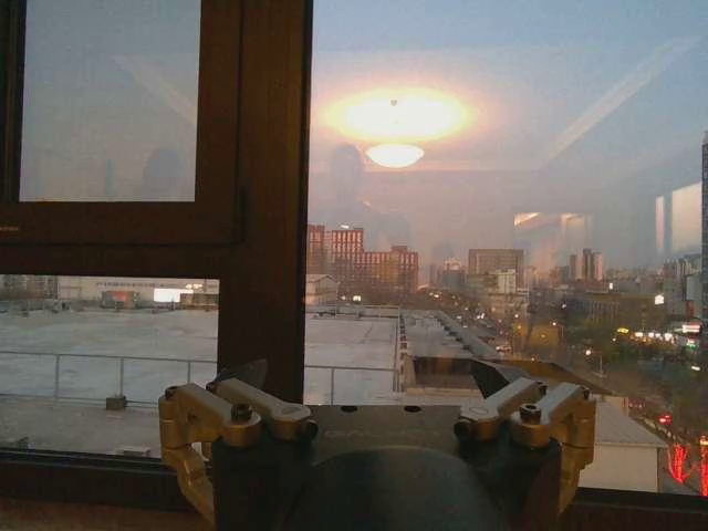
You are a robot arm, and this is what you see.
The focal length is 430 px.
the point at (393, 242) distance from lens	57 centimetres.
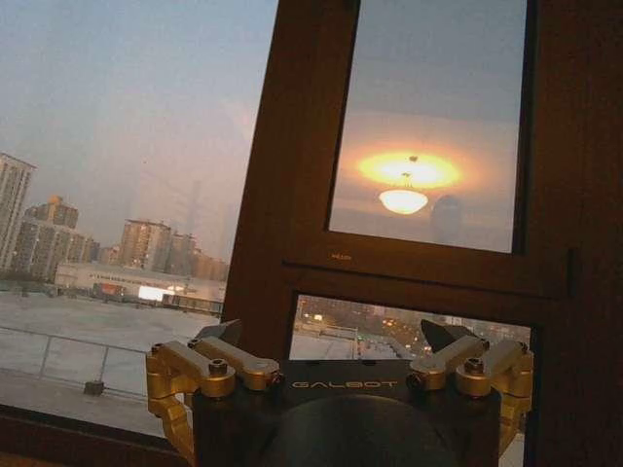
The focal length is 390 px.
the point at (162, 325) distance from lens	66 centimetres.
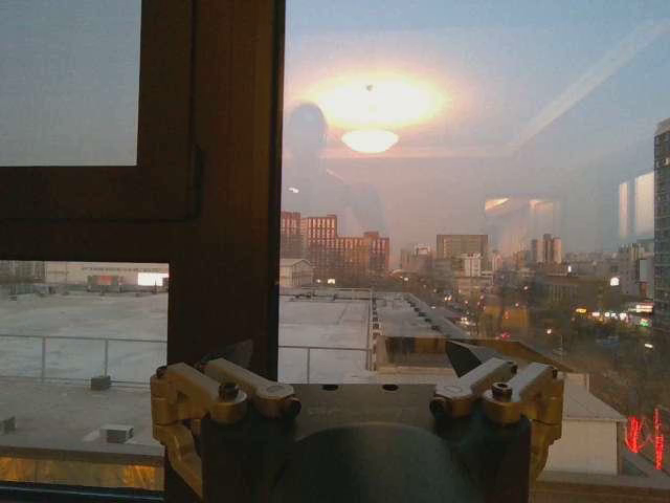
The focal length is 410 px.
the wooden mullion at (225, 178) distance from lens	50 centimetres.
